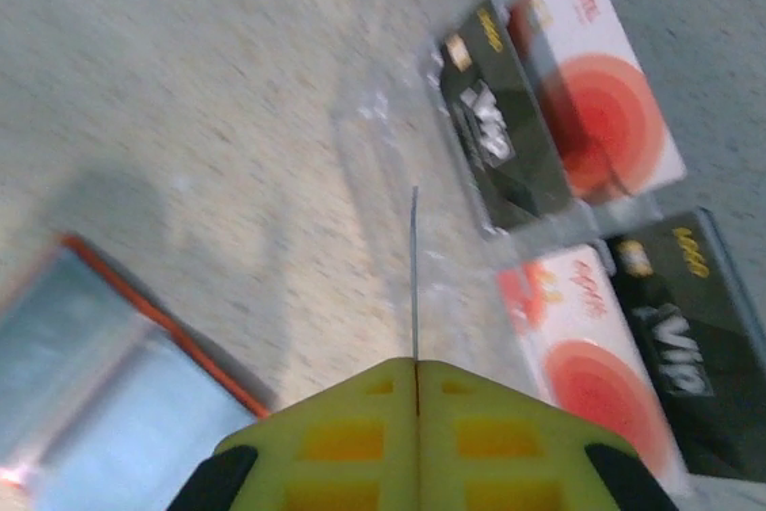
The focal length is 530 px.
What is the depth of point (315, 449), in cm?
7.1
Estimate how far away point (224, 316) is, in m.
0.267
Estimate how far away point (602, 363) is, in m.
0.193
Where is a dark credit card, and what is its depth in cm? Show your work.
Pixel: (739, 426)
Endpoints: (653, 225), (763, 482)
Size in pixels = sqrt((763 - 653)^2 + (482 - 225)^2) = 280 px
Real size ≈ 8.3 cm
Depth = focal length * real size / size in pixels = 530 * 8.3 / 280 = 15.7 cm
